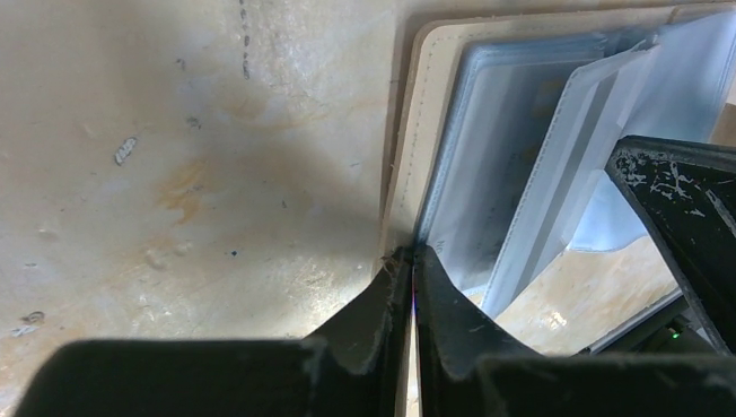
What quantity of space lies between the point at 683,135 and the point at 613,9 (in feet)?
0.277

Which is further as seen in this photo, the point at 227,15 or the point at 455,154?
the point at 455,154

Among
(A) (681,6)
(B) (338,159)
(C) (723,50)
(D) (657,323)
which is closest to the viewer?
(B) (338,159)

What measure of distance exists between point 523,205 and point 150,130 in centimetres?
10.0

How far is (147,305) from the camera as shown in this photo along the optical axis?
116mm

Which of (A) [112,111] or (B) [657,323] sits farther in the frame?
(B) [657,323]

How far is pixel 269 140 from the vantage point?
105 millimetres

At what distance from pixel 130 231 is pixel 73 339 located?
3.0 cm

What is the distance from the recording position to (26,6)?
73 mm

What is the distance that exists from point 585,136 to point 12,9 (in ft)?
0.440

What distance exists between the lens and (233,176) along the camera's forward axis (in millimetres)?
106

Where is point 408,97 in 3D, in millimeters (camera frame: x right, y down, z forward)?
(10, -26, 114)

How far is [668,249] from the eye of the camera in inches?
6.17

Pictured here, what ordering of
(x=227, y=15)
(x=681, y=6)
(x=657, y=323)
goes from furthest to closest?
(x=657, y=323) → (x=681, y=6) → (x=227, y=15)

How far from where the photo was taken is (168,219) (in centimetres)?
10.5

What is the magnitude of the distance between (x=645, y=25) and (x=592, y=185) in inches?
2.16

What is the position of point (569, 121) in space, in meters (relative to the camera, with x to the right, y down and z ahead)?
(0.056, -0.024, 0.130)

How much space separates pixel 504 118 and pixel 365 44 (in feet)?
0.154

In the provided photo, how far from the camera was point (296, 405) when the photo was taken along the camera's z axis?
3.1 cm

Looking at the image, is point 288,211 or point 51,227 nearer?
point 51,227

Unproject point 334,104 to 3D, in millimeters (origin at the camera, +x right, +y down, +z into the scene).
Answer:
(-7, -23, 108)

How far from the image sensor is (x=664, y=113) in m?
0.169

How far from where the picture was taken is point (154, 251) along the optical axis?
10.8 cm
